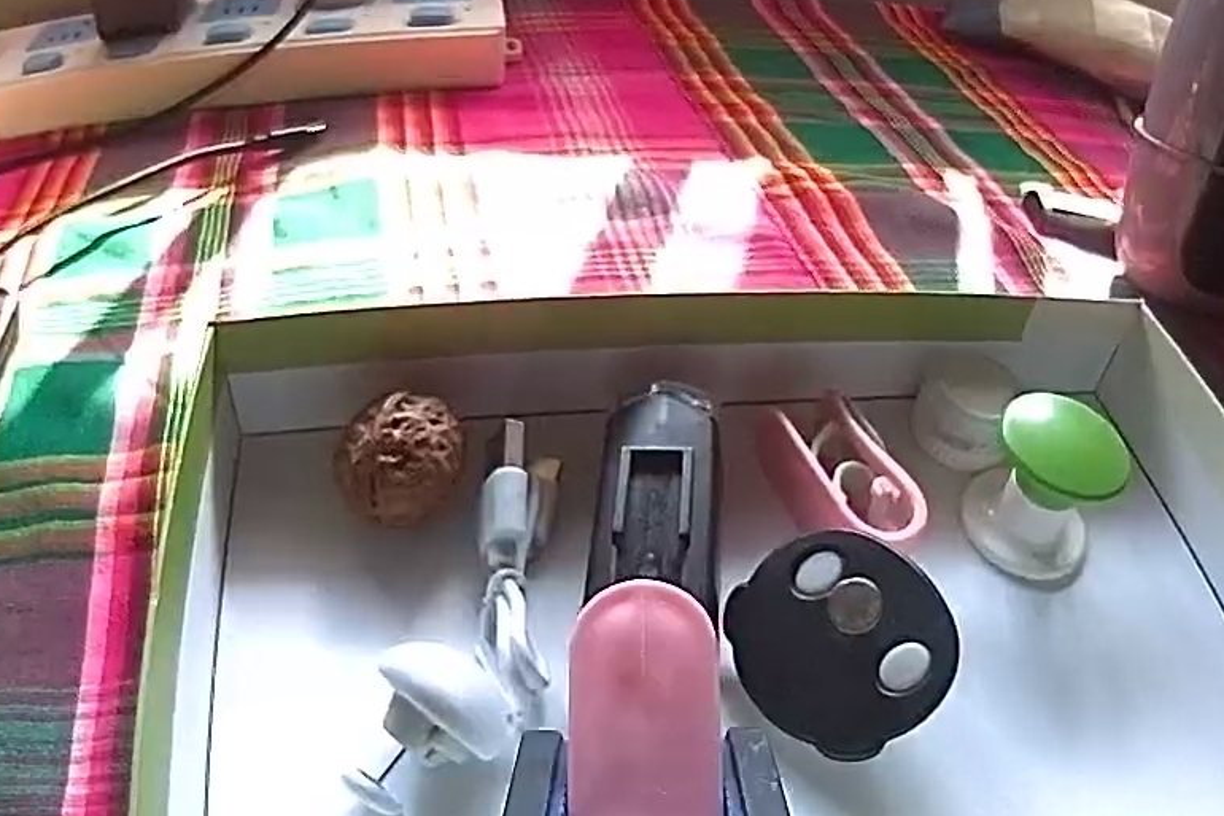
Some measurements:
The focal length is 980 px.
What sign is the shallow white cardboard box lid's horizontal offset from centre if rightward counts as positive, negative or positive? Positive.
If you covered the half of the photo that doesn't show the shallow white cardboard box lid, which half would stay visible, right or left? Right.
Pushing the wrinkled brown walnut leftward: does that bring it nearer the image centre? No.
